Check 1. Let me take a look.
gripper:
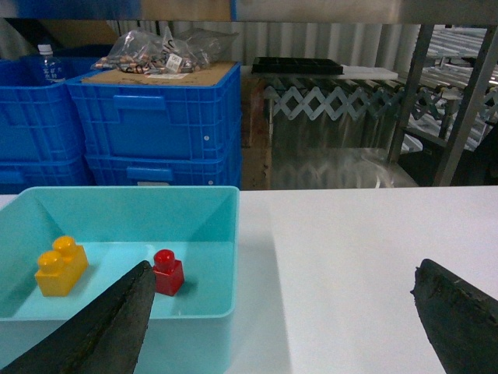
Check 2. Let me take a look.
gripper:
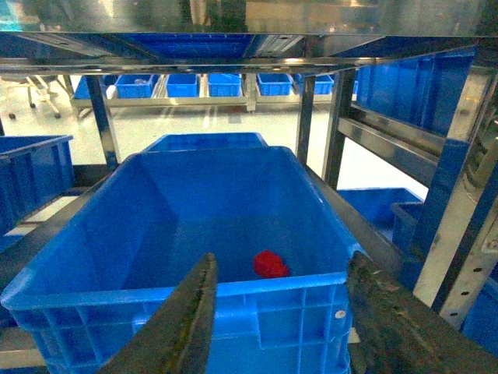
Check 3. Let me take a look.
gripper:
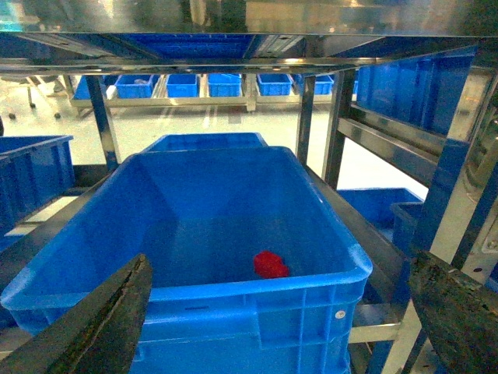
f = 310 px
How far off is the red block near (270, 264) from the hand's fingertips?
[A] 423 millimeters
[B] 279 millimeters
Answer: [A] 423 millimeters
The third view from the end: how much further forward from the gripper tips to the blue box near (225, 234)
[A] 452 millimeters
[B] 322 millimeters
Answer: [B] 322 millimeters
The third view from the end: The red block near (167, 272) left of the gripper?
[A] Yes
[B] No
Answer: [A] Yes
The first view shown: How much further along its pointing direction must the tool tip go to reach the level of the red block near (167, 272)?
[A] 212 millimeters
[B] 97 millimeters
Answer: [A] 212 millimeters
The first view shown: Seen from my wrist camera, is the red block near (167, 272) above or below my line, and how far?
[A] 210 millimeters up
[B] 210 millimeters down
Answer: [B] 210 millimeters down
